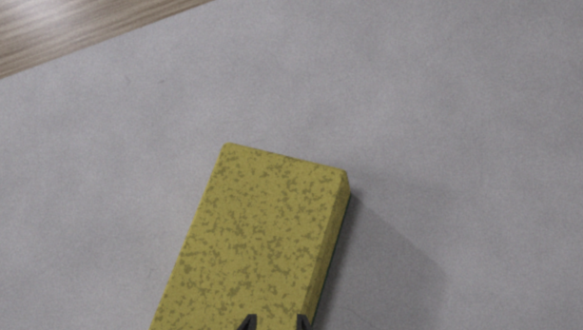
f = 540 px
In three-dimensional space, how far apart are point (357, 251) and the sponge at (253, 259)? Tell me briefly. About 2.2 inches, straight-line.
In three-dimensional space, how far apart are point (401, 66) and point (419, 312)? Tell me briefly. About 5.5 inches, straight-line.
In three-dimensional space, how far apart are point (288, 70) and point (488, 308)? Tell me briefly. About 6.8 inches, straight-line.
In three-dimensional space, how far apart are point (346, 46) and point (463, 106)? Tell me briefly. About 3.1 inches, straight-line.
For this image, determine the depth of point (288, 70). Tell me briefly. 12.7 inches or so.
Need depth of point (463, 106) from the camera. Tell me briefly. Close to 11.6 inches.
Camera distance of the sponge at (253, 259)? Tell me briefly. The sponge at (253, 259) sits about 9.8 inches away.
